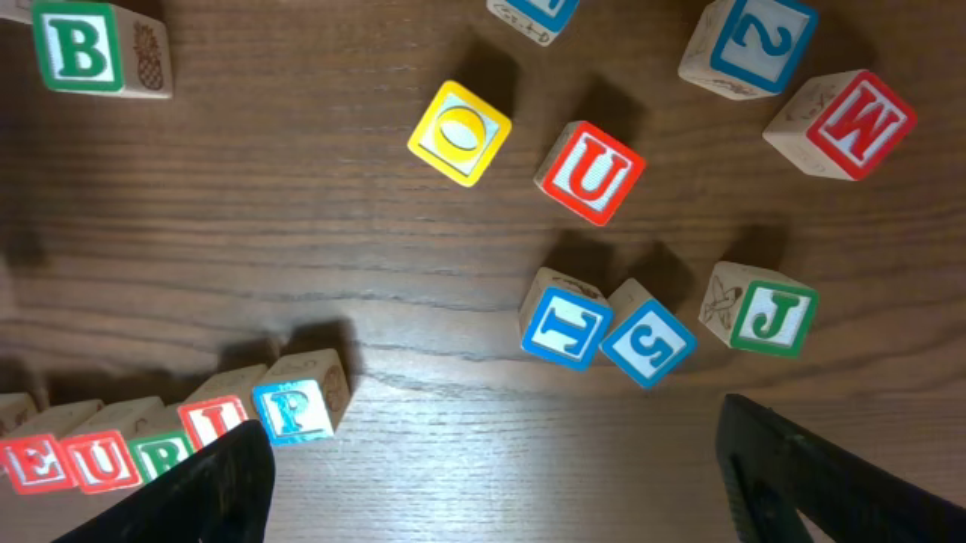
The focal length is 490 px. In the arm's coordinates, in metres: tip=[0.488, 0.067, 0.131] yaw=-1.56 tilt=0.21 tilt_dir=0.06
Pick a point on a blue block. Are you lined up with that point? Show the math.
Blue block: at (649, 346)
Where the gripper would land: (483, 281)
Gap right in the image ≈ 0.070 m
Gap up in the image ≈ -0.019 m
Image right, in the arm's axes = (cos(yaw), sin(yaw)) = (cos(-1.56), sin(-1.56)) = (0.011, -1.000)
Image up, in the arm's axes = (-sin(yaw), cos(yaw)) = (1.000, 0.011)
Move = gap right · image right + gap up · image up = 0.070 · (0.011, -1.000) + (-0.019) · (1.000, 0.011) = (-0.018, -0.070) m
Goal = tip + move = (0.488, 0.067) + (-0.018, -0.070) = (0.470, -0.003) m
Length of the move = √((-0.018)² + (-0.070)²) = 0.072 m
Lined up (within 0.02 m)? 0.072 ≥ 0.02, so no
